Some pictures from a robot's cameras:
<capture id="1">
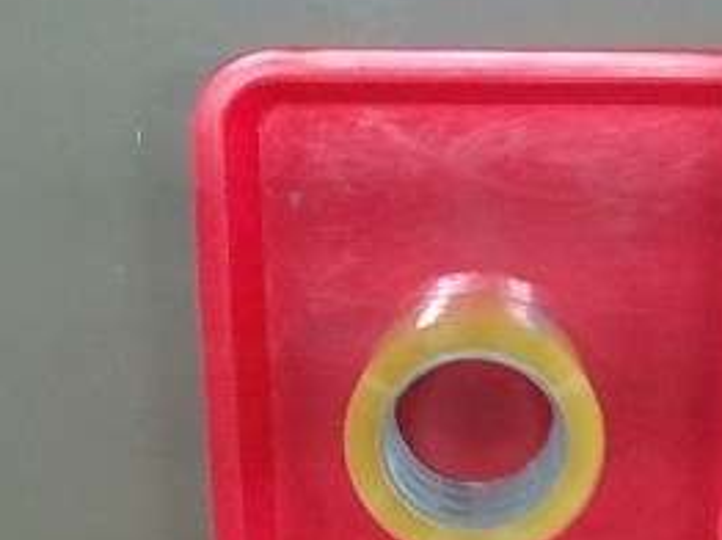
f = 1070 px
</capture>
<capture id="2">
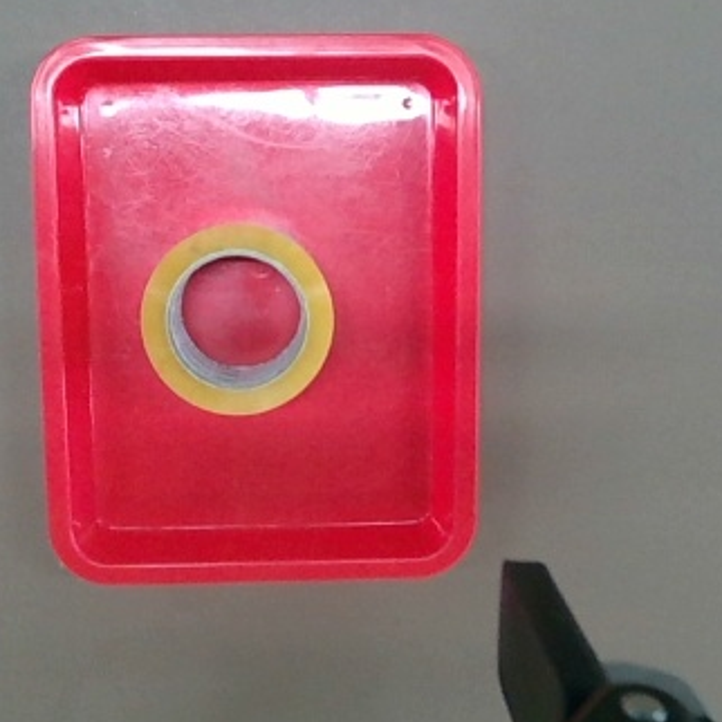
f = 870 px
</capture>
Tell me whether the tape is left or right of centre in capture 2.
left
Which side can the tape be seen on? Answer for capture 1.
right
